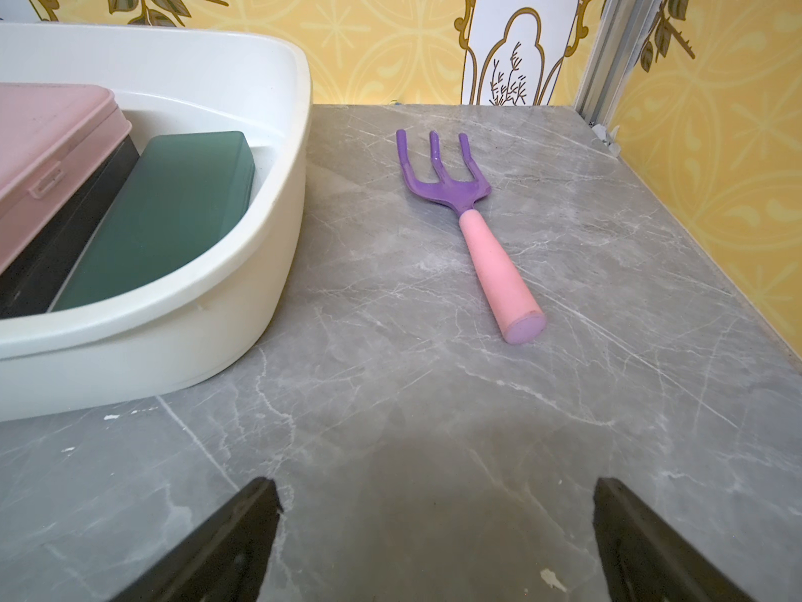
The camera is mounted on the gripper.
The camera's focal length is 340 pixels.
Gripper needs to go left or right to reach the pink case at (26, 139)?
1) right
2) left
2)

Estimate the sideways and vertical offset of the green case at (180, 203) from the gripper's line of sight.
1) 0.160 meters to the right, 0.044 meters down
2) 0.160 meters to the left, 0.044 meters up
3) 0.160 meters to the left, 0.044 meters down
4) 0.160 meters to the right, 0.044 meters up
2)

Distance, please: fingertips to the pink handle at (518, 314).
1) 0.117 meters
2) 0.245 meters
1)

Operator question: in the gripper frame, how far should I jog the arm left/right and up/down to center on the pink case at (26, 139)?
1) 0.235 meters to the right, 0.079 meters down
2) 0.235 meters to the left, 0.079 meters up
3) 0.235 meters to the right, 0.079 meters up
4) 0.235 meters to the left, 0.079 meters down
2)

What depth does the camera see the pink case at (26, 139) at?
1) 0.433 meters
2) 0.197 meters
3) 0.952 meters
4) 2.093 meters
2)

